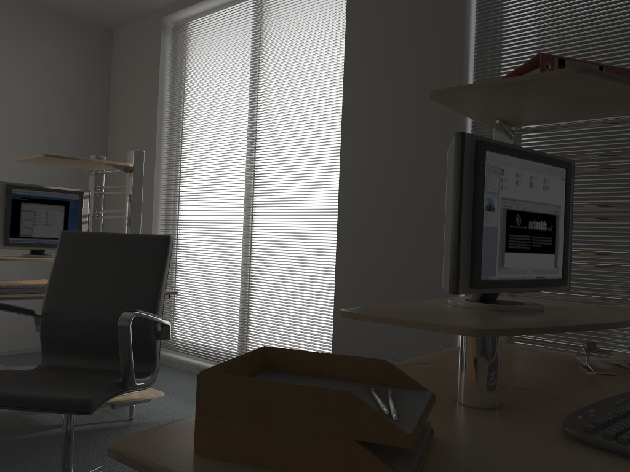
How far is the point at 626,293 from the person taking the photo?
2.42m

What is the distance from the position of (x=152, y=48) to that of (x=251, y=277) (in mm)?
2263

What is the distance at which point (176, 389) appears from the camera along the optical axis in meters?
3.73

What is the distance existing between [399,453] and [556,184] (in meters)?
1.02

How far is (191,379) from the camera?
401 cm

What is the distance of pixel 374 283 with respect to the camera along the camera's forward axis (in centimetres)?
319

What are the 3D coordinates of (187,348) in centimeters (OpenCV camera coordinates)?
(-103, 91, 441)

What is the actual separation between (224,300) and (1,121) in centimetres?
237

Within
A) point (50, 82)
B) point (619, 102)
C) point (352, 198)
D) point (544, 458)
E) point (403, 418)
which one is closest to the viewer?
point (403, 418)

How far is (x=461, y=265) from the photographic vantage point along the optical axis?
49.3 inches

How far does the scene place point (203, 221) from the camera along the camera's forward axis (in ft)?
14.8

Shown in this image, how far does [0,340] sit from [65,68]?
242 centimetres

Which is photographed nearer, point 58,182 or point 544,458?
point 544,458

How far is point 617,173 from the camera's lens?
8.06 feet

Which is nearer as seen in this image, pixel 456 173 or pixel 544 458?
pixel 544 458

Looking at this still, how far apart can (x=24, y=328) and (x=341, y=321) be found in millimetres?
2965

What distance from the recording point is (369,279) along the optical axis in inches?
127

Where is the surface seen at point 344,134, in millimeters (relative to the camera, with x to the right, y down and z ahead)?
(185, -626, 3375)

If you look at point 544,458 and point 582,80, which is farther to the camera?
point 582,80

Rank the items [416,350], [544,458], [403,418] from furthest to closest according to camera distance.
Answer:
[416,350]
[544,458]
[403,418]

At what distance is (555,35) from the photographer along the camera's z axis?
8.71 feet

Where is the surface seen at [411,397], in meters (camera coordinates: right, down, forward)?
(0.15, 0.25, 0.84)

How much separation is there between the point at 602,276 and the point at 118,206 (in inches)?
160
